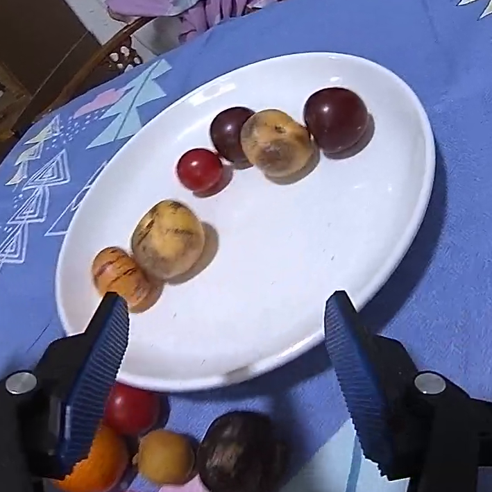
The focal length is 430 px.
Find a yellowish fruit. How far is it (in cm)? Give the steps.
Location: (169, 237)
Endpoints: (142, 267), (194, 215)
Apparent size = √((194 − 142)² + (267 − 215)²) = 74 px
Physical size ≈ 4.3 cm
Distance = focal length × physical size ÷ apparent size = 430 × 4.3 ÷ 74 = 25.0 cm
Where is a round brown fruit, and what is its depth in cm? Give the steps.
Location: (277, 146)
Endpoints: (248, 120), (304, 166)
Apparent size = √((304 − 248)² + (166 − 120)²) = 72 px
Physical size ≈ 4.5 cm
Distance = focal length × physical size ÷ apparent size = 430 × 4.5 ÷ 72 = 26.9 cm
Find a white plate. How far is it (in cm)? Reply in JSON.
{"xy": [338, 227], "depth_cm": 22.5}
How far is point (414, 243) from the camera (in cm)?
20.2
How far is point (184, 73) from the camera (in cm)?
45.6
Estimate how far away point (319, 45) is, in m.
0.36
